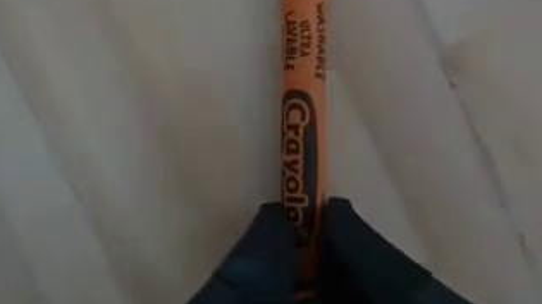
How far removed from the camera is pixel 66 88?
102 mm

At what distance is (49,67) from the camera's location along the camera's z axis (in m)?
0.101

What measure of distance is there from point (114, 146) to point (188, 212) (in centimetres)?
1.8

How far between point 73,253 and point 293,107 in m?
0.049

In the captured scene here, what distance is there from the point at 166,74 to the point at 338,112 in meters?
0.033

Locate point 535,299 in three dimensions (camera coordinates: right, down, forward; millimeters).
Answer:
(51, 29, 112)

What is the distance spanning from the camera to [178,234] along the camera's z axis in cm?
10.5

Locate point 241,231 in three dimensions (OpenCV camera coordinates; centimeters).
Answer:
(-0.6, 1.5, 10.6)

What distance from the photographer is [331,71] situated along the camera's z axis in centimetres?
10.6

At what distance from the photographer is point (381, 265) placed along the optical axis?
80mm

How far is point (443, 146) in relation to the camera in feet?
0.356

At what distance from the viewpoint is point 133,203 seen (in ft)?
0.340

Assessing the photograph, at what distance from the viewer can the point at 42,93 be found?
0.101 m

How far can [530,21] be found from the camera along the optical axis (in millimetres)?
109

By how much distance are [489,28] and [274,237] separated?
5.9 centimetres

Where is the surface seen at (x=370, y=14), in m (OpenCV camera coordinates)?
(0.019, -0.026, 0.106)
